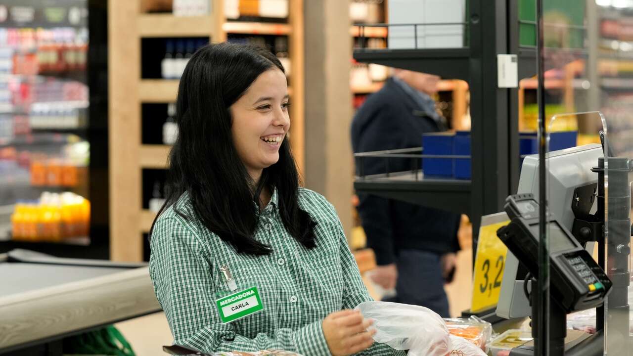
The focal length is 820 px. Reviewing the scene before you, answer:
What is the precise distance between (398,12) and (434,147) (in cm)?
46

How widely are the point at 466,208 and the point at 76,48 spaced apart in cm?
466

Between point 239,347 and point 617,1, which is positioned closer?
point 617,1

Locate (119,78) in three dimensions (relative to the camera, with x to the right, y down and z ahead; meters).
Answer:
(-1.40, -0.71, 5.81)

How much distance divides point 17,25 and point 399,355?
18.5ft

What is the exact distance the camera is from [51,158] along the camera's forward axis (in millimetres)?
6539

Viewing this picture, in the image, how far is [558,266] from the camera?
4.15 ft

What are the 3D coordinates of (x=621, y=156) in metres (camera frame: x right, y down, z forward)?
(0.47, -0.03, 1.25)

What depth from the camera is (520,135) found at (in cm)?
268

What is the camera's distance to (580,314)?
1.84 m

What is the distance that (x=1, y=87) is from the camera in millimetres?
6434

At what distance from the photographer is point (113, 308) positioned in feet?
9.87

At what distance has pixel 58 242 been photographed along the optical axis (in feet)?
21.2

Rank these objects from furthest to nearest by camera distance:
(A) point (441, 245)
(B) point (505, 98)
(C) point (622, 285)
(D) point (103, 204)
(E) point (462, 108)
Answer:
(E) point (462, 108)
(D) point (103, 204)
(A) point (441, 245)
(B) point (505, 98)
(C) point (622, 285)

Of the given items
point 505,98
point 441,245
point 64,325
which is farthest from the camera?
point 441,245

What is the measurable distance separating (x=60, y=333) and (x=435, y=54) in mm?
1601

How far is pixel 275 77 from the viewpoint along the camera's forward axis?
5.63 ft

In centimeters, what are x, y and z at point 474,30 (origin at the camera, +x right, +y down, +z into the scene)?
(45, -42, 232)

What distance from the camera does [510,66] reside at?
2.32 metres

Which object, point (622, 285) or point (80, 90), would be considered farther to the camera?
point (80, 90)

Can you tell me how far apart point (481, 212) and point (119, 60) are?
13.1ft

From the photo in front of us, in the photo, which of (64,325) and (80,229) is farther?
(80,229)

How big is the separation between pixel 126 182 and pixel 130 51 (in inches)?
36.9
